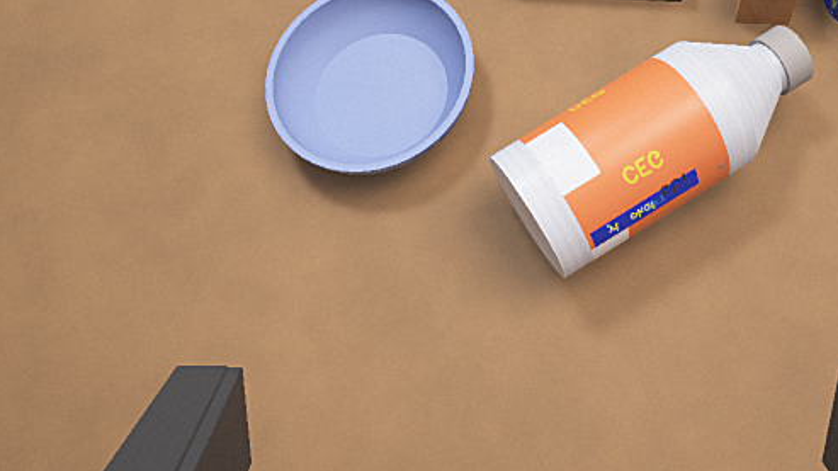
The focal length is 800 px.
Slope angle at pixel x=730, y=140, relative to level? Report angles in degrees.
53
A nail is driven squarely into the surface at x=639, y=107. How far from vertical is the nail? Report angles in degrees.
7
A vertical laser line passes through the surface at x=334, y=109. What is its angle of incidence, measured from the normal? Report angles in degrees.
0
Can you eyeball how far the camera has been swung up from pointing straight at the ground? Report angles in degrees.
22
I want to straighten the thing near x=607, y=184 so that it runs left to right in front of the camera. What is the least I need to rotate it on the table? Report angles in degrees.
29
